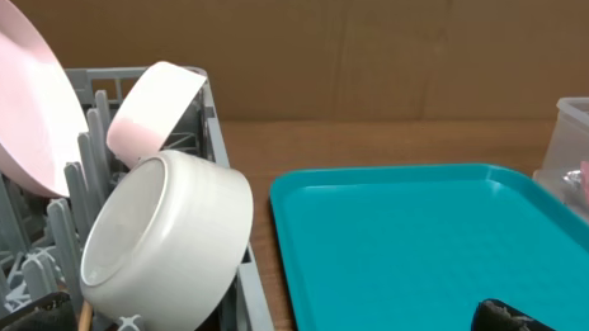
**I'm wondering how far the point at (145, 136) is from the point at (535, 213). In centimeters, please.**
roughly 39.9 centimetres

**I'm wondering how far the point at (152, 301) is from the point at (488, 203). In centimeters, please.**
roughly 38.0 centimetres

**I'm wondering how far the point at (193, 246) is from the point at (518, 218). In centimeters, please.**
roughly 36.5 centimetres

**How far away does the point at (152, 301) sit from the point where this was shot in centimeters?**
I'd estimate 19.7 centimetres.

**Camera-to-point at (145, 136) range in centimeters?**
34.1 centimetres, roughly.

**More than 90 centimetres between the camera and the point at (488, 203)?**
no

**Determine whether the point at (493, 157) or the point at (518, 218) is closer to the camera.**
Pretty sure it's the point at (518, 218).

